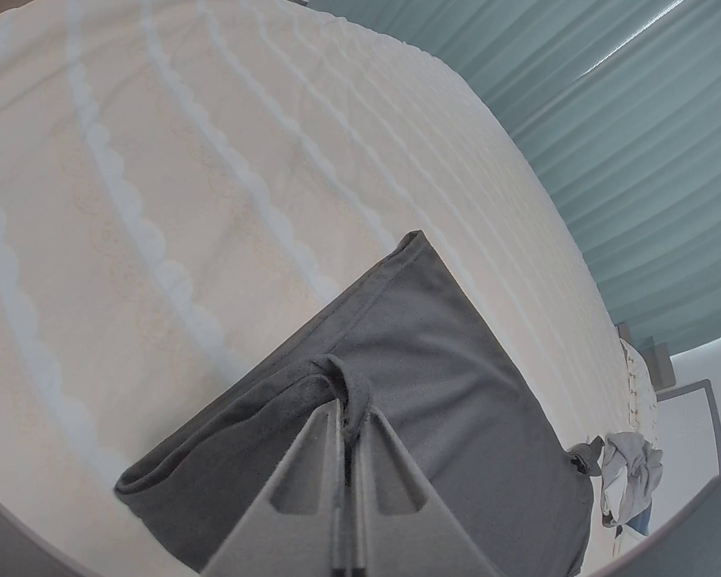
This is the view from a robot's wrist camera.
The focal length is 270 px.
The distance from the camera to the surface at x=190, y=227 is 0.135 m.
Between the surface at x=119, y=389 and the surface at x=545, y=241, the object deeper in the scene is the surface at x=545, y=241.
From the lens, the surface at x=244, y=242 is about 0.153 m away.
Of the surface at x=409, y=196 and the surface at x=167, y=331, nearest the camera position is the surface at x=167, y=331.
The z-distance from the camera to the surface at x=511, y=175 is 0.639 m.
